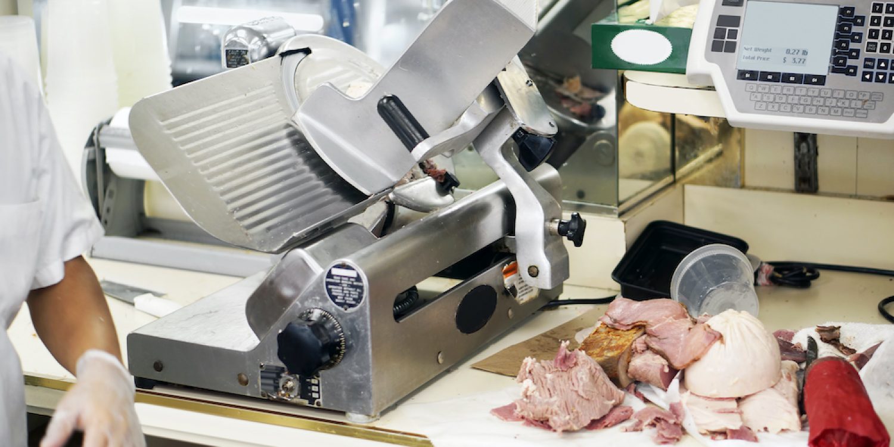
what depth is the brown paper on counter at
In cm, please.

214 cm

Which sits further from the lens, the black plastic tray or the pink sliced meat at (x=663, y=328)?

The black plastic tray

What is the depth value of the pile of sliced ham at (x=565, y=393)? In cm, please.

189 cm

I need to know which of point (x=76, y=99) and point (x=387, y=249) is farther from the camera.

Point (x=76, y=99)

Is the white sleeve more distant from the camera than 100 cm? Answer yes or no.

Yes

